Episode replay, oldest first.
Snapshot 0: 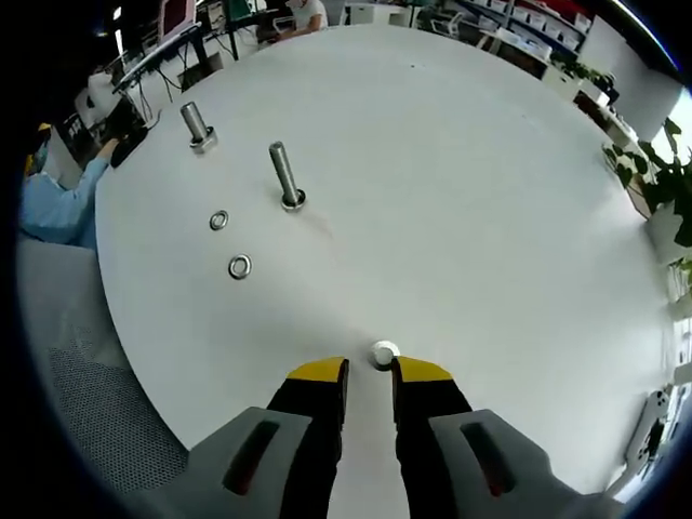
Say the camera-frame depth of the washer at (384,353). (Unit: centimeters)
13.1

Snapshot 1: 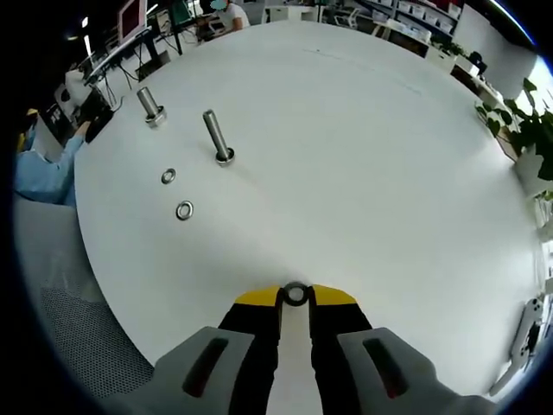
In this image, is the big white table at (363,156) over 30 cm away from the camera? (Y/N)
N.

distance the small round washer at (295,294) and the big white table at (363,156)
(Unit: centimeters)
14.6

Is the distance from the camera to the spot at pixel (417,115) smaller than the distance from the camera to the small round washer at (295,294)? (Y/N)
N.

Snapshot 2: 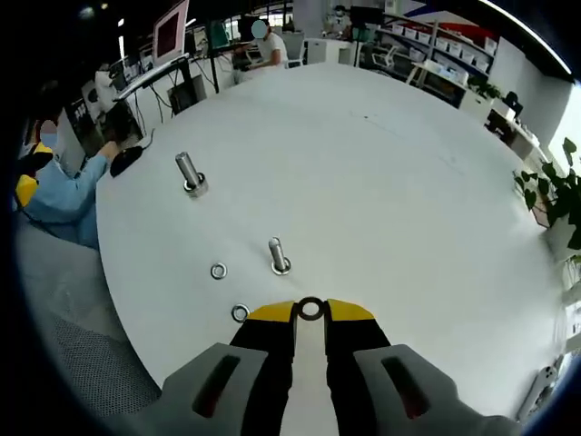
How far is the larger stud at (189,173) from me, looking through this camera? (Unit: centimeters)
21.8

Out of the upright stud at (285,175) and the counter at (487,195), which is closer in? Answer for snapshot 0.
upright stud

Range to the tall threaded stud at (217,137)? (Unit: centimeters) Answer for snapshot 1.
13.9

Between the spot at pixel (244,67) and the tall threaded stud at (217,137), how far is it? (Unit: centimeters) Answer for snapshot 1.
24.6

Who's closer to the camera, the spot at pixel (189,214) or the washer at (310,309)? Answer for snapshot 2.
washer at (310,309)

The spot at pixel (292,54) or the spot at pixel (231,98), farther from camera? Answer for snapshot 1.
spot at pixel (292,54)

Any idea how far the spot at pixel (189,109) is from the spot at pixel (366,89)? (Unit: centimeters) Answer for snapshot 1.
28.1

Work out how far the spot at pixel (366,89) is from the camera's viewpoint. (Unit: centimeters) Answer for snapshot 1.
23.7

